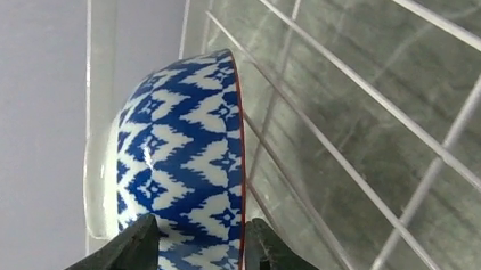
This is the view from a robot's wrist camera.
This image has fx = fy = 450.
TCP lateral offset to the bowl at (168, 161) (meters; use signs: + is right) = -0.014
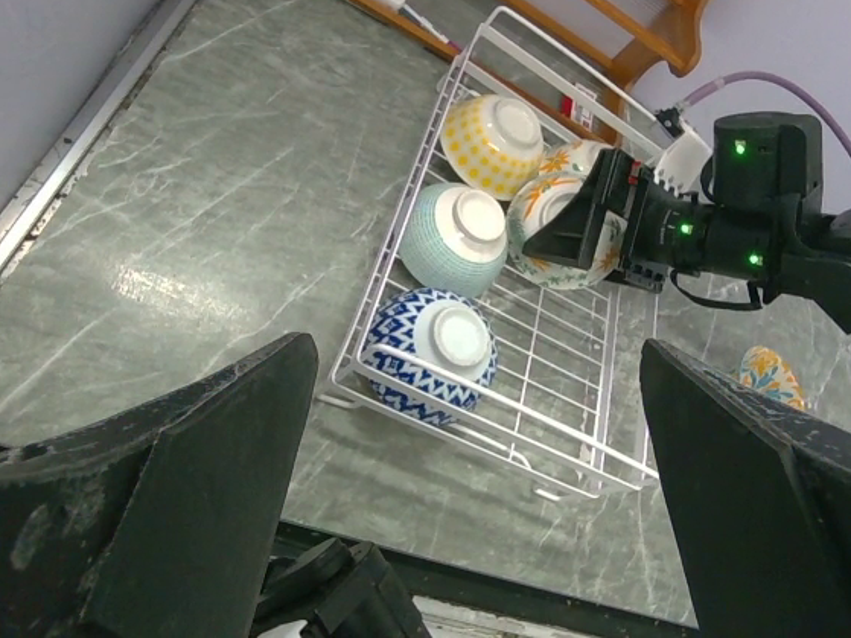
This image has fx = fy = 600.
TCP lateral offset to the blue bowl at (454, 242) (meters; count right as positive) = -0.028
